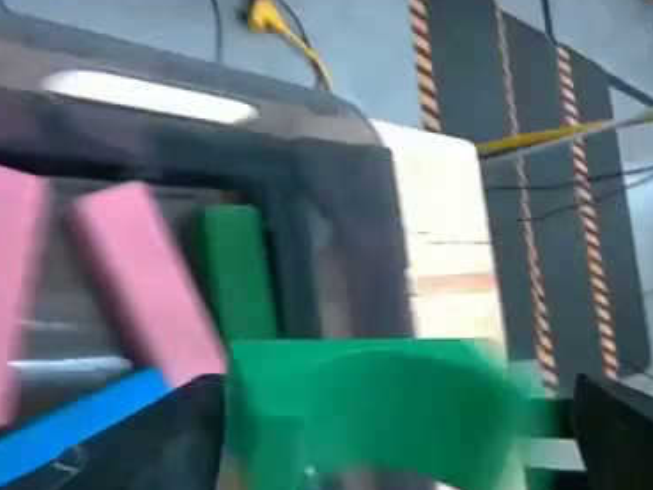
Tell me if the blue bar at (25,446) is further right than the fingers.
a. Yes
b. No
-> b
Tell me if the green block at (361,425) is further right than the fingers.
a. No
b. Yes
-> a
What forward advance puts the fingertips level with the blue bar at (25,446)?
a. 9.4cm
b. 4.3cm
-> b
